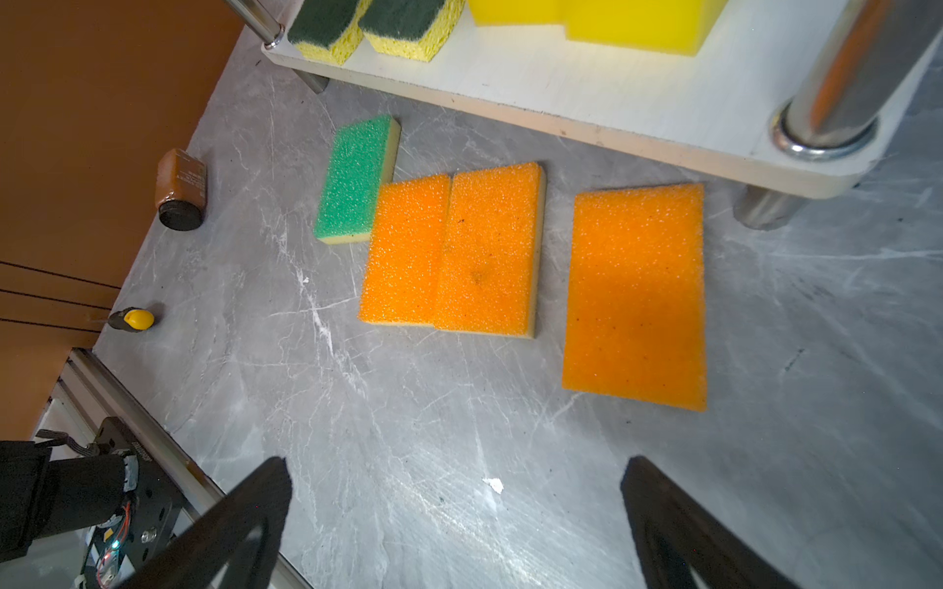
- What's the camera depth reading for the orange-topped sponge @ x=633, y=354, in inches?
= 7.0
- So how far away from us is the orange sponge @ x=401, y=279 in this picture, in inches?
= 10.1
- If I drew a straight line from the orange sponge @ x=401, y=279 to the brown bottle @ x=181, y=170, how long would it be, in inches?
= 16.4
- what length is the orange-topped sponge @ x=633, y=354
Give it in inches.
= 4.5
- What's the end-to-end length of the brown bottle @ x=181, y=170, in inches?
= 4.4
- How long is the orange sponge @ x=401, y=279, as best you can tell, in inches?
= 4.5
